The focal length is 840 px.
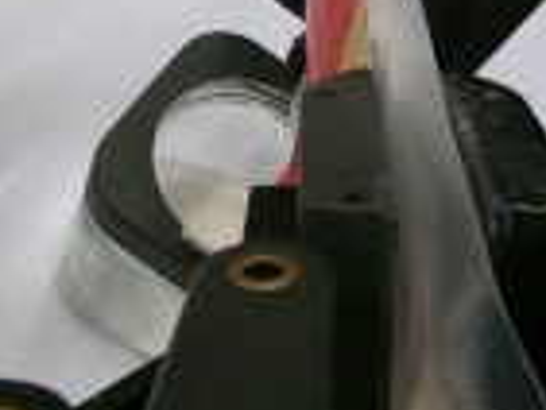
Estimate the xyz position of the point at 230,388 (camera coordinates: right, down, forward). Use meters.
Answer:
(-0.003, 0.013, 0.064)

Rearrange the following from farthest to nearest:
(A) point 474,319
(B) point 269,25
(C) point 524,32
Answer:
(C) point 524,32 > (B) point 269,25 > (A) point 474,319

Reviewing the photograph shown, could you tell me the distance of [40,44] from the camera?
32.1cm

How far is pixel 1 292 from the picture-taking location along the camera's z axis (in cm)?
28.1

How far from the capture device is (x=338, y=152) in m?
0.093

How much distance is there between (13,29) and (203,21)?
0.076 meters

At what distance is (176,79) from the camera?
9.34 inches

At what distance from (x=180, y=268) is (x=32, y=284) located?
0.086 meters

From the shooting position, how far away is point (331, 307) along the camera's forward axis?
0.237ft

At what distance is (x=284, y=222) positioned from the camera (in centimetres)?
9.8

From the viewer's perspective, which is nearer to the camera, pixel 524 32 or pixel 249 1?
pixel 249 1

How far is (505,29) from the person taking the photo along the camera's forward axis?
8.58 inches

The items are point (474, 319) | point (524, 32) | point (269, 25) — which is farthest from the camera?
point (524, 32)

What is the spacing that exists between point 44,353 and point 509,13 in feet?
0.582

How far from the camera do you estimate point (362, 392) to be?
86 mm

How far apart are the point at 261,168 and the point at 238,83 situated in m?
0.089

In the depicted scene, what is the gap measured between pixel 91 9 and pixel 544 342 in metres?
0.284

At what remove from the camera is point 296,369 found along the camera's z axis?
0.215 feet

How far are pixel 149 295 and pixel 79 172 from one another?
0.080m

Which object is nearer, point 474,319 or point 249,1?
point 474,319

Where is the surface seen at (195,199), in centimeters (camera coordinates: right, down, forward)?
(-2.8, -0.3, 31.8)

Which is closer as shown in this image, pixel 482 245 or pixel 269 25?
pixel 482 245

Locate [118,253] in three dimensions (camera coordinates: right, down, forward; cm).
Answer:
(-4.1, 1.2, 22.8)
